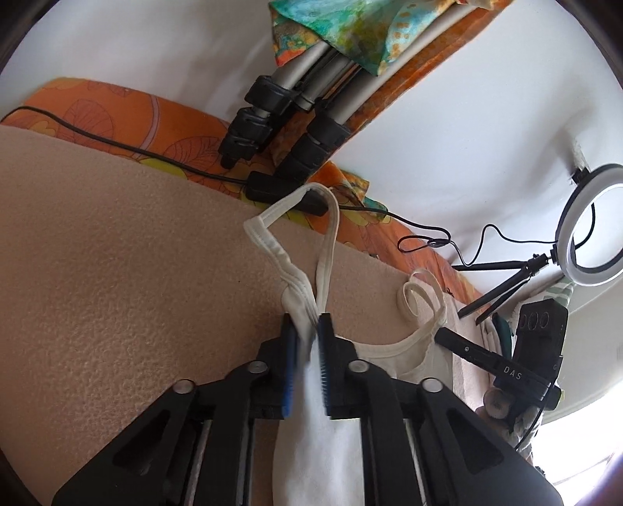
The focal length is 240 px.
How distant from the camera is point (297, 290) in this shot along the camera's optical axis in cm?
12.1

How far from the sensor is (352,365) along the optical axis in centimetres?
8.1

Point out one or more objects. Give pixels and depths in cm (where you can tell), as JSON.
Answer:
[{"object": "folded tripod", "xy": [280, 113], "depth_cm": 13.2}, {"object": "ring light", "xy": [592, 225]}, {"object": "beige blanket", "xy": [136, 272], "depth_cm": 9.8}]

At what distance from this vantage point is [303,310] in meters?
0.12

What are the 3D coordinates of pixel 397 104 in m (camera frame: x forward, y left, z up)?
(0.178, -0.084, 0.141)

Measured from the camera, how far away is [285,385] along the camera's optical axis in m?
0.07

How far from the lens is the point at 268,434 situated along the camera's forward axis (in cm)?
9.8

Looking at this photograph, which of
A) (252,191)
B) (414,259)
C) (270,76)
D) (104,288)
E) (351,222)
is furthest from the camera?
(414,259)

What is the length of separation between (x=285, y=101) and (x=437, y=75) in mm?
148

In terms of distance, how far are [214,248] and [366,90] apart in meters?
0.14

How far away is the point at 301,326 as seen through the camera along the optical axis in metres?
0.11

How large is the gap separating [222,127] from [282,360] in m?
0.20

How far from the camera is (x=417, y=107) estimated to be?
17.7 centimetres

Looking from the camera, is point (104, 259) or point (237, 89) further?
point (237, 89)

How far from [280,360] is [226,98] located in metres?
0.22

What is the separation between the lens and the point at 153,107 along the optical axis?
0.15m

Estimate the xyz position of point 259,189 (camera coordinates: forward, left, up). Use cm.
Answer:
(16.5, 3.3, 4.9)

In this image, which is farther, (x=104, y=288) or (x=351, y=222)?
(x=351, y=222)
